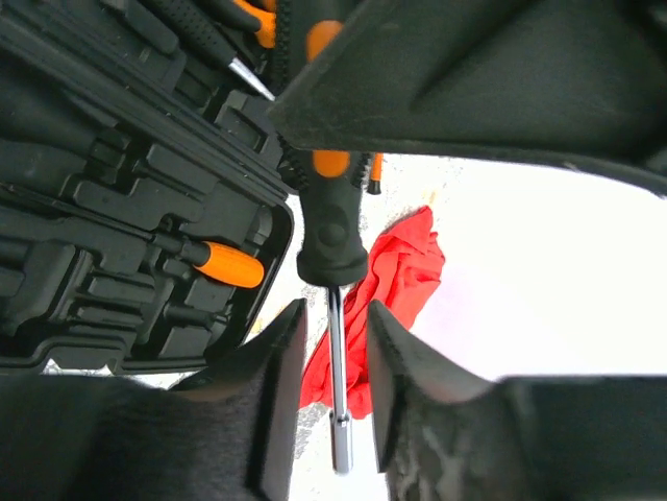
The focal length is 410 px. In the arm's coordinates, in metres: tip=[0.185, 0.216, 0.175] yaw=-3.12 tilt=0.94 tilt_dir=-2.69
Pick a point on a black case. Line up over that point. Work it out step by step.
Black case: pixel (123, 125)
Where the gripper would land: (335, 306)
Offset right in the image ≈ 0.007 m, ignoring height (the point only appears left of the landing spot because of the viewpoint)
Offset up in the image ≈ 0.044 m
Image right, in the arm's axes = (cos(yaw), sin(yaw)) = (cos(-3.12), sin(-3.12)) = (-1.000, -0.022)
Image up, in the arm's axes = (-sin(yaw), cos(yaw)) = (0.022, -1.000)
Move = offset right × image right + offset up × image up = 0.007 × (-1.000, -0.022) + 0.044 × (0.022, -1.000) = (-0.006, -0.044) m
Target = tip + move = (0.185, 0.216) + (-0.006, -0.044) = (0.179, 0.172) m
Length of the move = √((-0.006)² + (-0.044)²) = 0.044 m
Lined up to begin with (within 0.02 m)? 0.044 ≥ 0.02, so no
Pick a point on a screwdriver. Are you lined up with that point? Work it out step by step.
Screwdriver: pixel (223, 263)
Where the gripper would land: (335, 306)
Offset right in the image ≈ 0.050 m, ignoring height (the point only appears left of the landing spot because of the viewpoint)
Offset up in the image ≈ -0.060 m, ignoring height (the point only appears above the landing spot because of the viewpoint)
Image right, in the arm's axes = (cos(yaw), sin(yaw)) = (cos(-3.12), sin(-3.12)) = (-1.000, -0.022)
Image up, in the arm's axes = (-sin(yaw), cos(yaw)) = (0.022, -1.000)
Move = offset right × image right + offset up × image up = 0.050 × (-1.000, -0.022) + (-0.060) × (0.022, -1.000) = (-0.051, 0.059) m
Target = tip + move = (0.185, 0.216) + (-0.051, 0.059) = (0.134, 0.275) m
Length of the move = √((-0.051)² + 0.059²) = 0.078 m
Lined up (within 0.02 m)? 0.078 ≥ 0.02, so no
